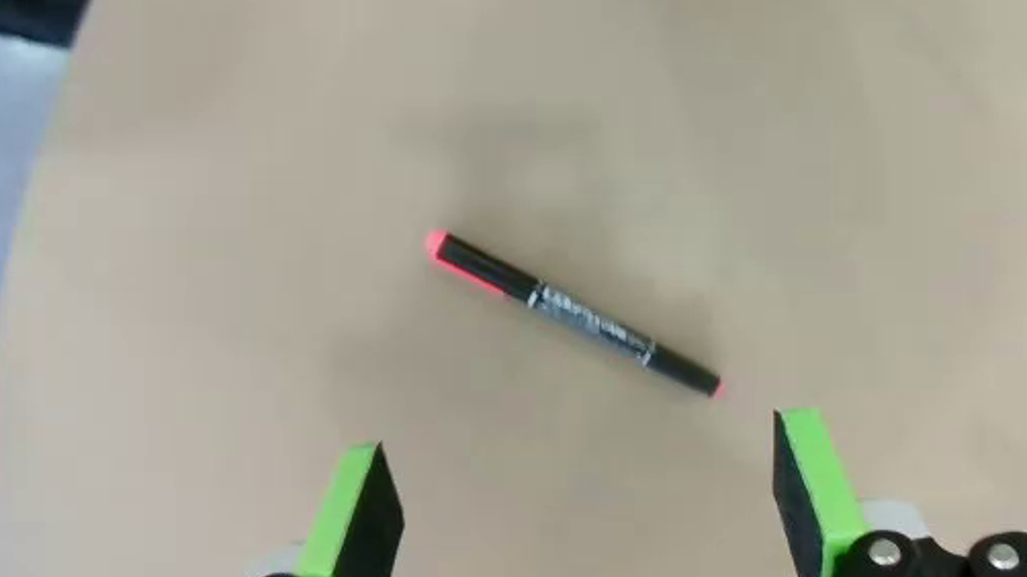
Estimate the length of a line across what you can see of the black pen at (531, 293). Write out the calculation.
Actual size ≈ 13.6 cm
Endpoints: (428, 241), (722, 390)
Size in pixels = sqrt((722 - 428)^2 + (390 - 241)^2) = 330 px
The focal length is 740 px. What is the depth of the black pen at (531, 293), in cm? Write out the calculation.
Distance = focal length * actual size / size in pixels = 740 * 13.6 / 330 = 30.5 cm
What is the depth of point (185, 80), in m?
0.302
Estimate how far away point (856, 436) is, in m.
0.312
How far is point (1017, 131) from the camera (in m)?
0.308
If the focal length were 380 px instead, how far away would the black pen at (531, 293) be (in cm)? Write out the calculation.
Distance = focal length * actual size / size in pixels = 380 * 13.6 / 330 = 15.7 cm
